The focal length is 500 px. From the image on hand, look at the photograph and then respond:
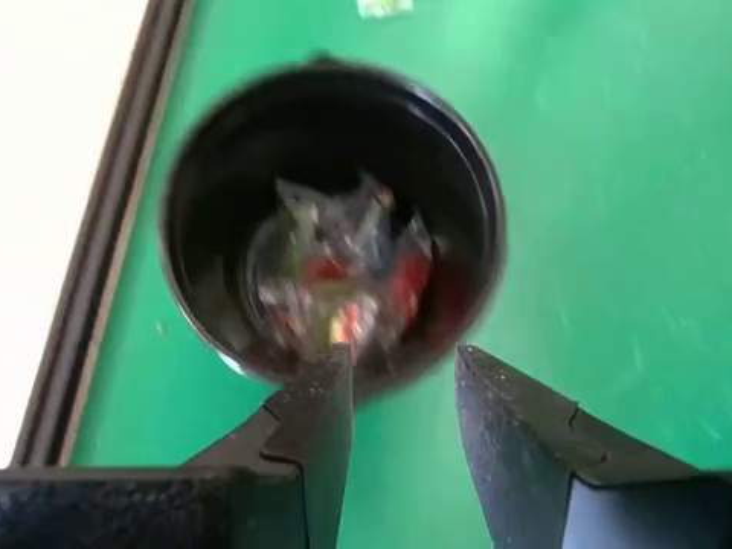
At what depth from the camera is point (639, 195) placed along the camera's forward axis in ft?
1.124

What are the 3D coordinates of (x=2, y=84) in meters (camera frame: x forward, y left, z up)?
(0.332, 0.248, 0.129)

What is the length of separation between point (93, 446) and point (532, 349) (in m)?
0.275

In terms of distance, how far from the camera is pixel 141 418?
0.965 ft

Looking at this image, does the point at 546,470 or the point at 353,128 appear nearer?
the point at 546,470

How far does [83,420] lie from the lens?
0.292m

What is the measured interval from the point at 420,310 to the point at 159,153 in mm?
205

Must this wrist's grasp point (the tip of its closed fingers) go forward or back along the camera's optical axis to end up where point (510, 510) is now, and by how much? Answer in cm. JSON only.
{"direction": "back", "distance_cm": 3.2}

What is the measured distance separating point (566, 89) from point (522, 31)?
0.055 m

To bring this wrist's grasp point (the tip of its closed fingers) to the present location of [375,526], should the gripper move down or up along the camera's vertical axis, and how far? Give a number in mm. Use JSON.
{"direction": "down", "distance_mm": 129}

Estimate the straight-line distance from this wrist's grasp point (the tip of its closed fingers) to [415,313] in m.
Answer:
0.168

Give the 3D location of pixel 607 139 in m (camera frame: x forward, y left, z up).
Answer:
(0.350, -0.171, 0.095)

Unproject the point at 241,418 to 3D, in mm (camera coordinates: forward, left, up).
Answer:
(298, 76, -87)

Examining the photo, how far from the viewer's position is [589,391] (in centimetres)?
31.2

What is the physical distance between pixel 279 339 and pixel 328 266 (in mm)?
51

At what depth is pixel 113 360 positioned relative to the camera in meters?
0.300

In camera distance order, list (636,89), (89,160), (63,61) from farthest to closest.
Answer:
(636,89) → (63,61) → (89,160)

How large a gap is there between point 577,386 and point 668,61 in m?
0.252

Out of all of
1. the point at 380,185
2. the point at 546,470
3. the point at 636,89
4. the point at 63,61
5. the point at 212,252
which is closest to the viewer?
the point at 546,470

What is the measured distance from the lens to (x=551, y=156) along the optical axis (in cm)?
34.5

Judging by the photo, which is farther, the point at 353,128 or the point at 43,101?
the point at 43,101

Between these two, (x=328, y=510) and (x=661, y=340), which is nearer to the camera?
(x=328, y=510)

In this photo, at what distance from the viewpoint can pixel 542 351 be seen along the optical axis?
0.316 meters

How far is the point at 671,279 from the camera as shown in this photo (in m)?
0.331

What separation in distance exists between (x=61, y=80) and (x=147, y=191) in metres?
0.101

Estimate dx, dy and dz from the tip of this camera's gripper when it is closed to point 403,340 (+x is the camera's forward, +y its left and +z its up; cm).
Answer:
(16.1, -1.1, -1.6)

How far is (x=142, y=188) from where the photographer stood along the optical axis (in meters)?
0.324
